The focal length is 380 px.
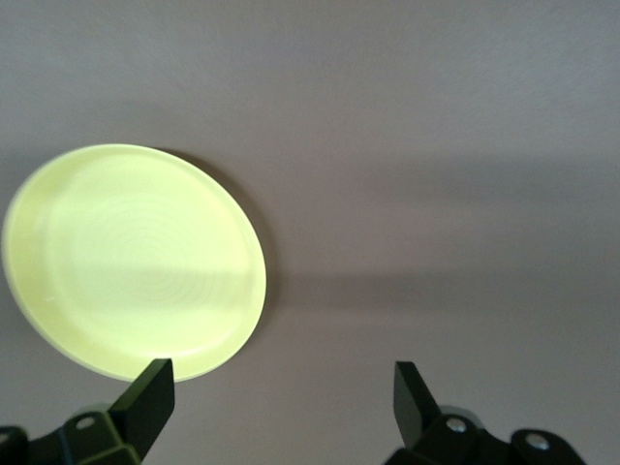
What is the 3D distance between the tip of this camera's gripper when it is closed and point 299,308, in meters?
0.13

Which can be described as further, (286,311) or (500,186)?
(286,311)

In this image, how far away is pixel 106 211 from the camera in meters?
0.27

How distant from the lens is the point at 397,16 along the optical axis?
0.770 feet

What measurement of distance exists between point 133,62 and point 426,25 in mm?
191

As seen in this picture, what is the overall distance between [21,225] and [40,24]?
0.445 ft

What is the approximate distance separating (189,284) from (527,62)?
284mm

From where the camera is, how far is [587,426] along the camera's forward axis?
33.3cm

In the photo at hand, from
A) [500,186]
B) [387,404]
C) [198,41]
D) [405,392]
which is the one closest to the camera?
[405,392]

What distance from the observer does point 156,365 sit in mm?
140

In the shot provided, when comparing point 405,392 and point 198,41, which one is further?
point 198,41

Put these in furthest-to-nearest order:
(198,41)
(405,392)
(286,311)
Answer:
(286,311) → (198,41) → (405,392)

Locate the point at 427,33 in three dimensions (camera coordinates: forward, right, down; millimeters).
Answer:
(238, 74, -128)

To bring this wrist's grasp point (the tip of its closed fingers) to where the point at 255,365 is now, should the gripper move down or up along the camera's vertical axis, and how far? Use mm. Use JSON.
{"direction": "down", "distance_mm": 51}

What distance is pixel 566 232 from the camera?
0.912ft

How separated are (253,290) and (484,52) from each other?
0.23 m

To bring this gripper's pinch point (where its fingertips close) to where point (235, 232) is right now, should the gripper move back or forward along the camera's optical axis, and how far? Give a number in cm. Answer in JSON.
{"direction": "forward", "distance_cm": 11.2}

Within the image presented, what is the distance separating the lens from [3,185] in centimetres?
26.7

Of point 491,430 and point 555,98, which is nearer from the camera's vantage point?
point 555,98

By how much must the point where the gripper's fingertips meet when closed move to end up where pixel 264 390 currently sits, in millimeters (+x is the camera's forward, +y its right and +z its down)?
(157, -30, 75)

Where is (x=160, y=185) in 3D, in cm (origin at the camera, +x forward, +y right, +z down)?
(26.5, -10.8, -3.4)

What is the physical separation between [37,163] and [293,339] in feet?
0.75

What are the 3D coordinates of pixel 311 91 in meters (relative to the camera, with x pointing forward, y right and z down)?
(0.248, -0.001, -0.094)

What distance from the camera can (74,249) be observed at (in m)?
0.28

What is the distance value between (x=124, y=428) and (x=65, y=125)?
0.737ft

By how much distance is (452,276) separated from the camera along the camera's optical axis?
0.946 ft

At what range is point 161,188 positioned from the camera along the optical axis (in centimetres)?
26.6
